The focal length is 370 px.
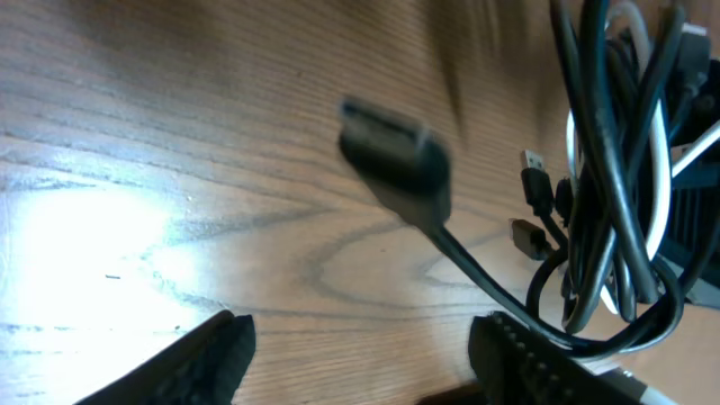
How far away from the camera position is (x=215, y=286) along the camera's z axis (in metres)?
0.200

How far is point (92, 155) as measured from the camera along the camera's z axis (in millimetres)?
148

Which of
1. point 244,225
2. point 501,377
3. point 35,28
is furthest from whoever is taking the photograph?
point 244,225

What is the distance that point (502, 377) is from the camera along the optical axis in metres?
0.083

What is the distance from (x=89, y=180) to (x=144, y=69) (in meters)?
0.052

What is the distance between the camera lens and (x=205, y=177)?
0.575 ft

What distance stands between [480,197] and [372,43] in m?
0.153

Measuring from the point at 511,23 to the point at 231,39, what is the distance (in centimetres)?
17.8

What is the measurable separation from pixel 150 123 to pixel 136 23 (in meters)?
0.039

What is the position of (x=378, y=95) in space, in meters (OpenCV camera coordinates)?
(0.009, -0.061, 0.207)

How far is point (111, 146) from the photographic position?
0.494 ft

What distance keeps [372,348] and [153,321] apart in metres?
0.166

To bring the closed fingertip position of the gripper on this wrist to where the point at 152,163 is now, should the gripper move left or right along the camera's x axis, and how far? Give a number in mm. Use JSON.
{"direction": "left", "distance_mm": 92}

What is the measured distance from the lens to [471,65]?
23.3 cm

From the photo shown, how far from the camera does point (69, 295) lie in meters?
0.164

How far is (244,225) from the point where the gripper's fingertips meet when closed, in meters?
0.120

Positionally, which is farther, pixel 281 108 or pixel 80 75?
pixel 281 108

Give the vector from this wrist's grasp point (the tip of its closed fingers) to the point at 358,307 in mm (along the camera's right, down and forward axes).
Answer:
(-2, 42, 170)

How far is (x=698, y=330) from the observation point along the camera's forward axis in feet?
2.248

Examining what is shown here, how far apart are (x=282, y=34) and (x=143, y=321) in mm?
160

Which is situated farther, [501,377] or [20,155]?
[20,155]

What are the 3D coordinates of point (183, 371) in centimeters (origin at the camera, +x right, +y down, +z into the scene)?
(-3.3, 3.1, 6.7)

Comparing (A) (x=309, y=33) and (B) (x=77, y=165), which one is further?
(A) (x=309, y=33)

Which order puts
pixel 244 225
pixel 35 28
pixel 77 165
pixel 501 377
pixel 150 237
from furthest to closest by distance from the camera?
1. pixel 244 225
2. pixel 150 237
3. pixel 77 165
4. pixel 35 28
5. pixel 501 377

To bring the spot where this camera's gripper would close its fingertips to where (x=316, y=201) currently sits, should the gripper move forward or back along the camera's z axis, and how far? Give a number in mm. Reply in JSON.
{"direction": "forward", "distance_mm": 117}

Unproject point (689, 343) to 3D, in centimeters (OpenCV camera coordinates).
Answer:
(62.6, 27.0, 69.4)

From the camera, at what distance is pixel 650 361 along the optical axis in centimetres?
73.9
